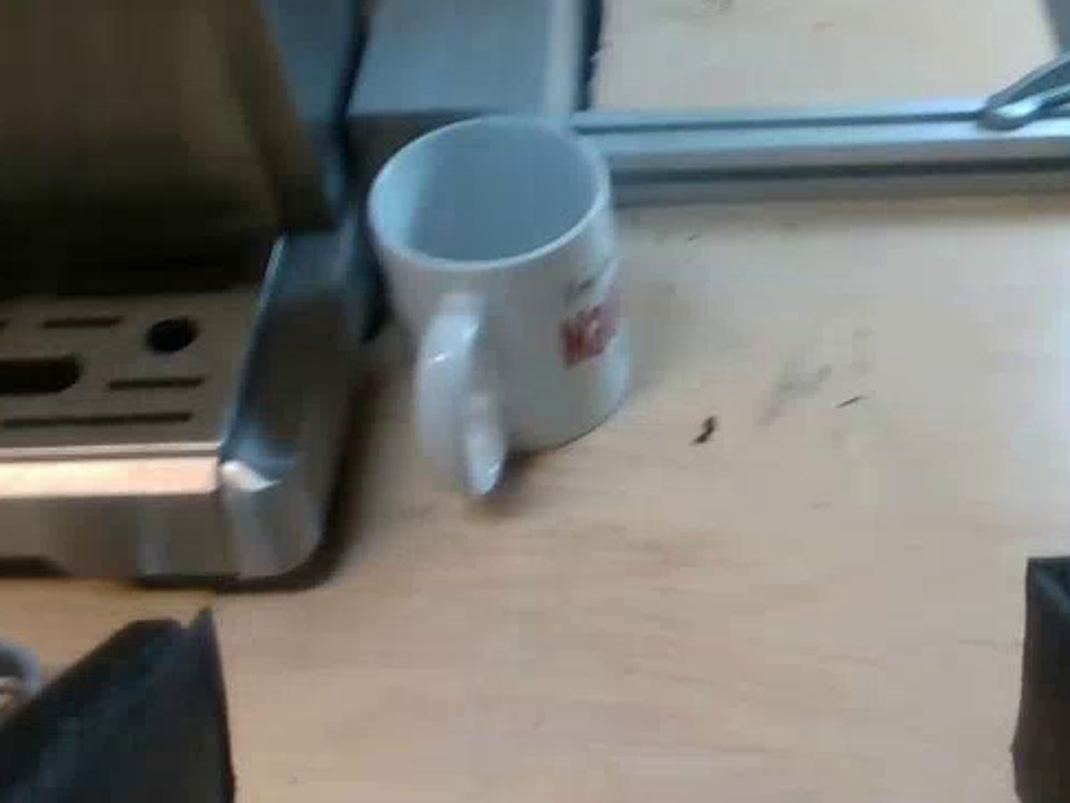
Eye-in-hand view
distance between the drip tray at (65, 411) and the mug at (515, 279): 160 millimeters.
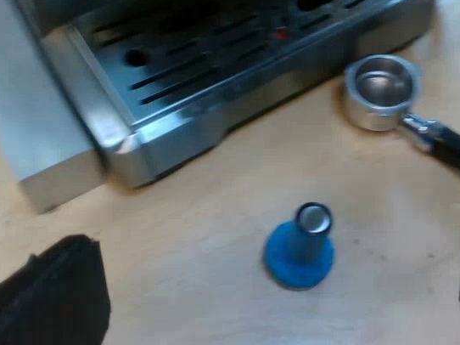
distance between the coffee machine at (229, 48) and the tamper at (299, 247): 166 millimeters.
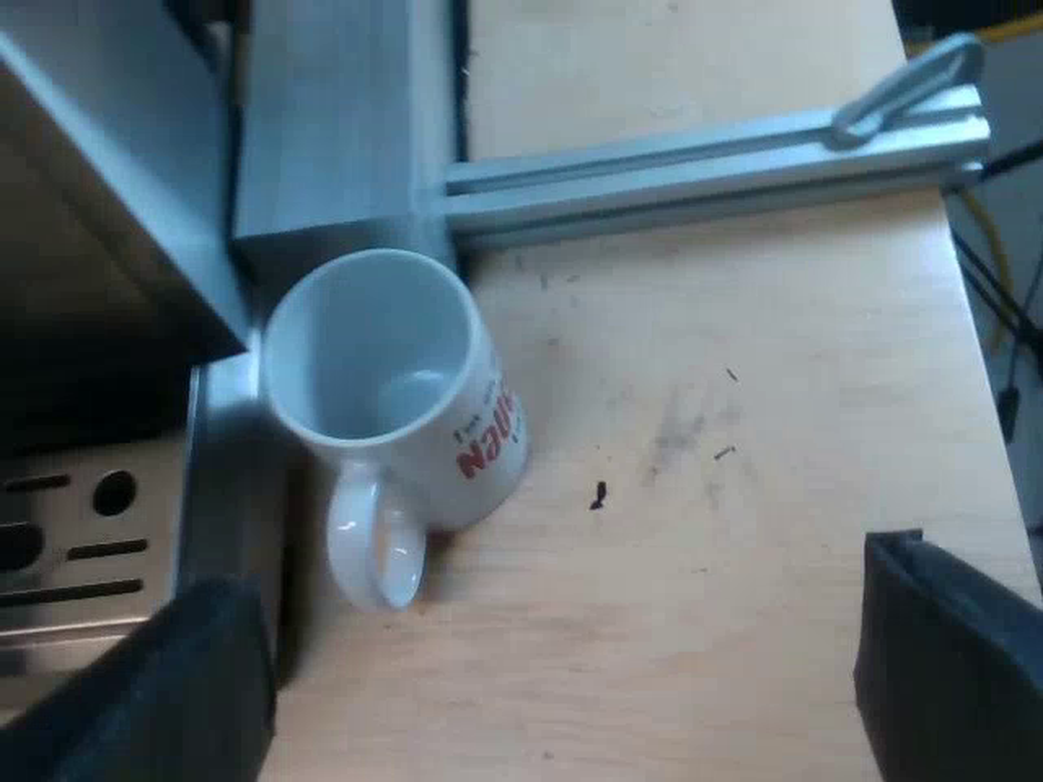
distance between the drip tray at (82, 522) and the mug at (391, 383): 133 millimeters.
